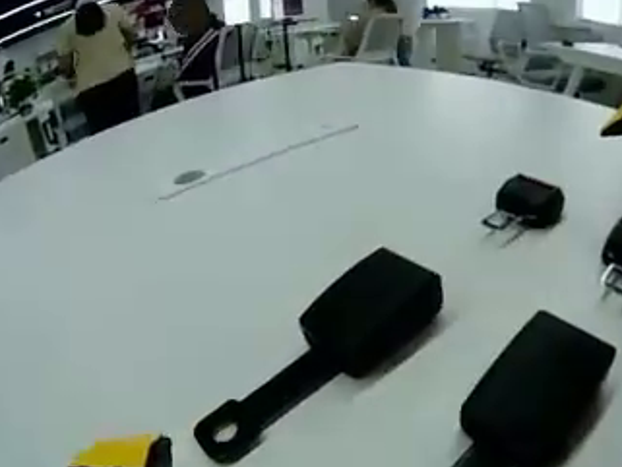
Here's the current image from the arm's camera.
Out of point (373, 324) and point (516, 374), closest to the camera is point (516, 374).
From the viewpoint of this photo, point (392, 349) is 21.6 cm away.
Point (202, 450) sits 18.9 cm from the camera.
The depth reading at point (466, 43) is 364.0 cm.
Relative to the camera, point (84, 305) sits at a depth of 30.9 cm.
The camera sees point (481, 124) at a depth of 55.9 cm.
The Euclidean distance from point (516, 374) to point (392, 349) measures 7.1 cm.
